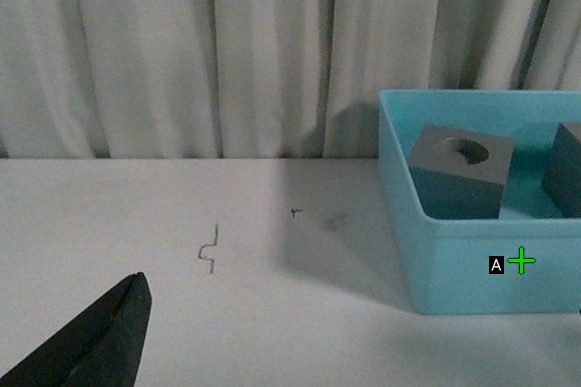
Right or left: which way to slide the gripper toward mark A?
right
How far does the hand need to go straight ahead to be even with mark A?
approx. 0.231 m
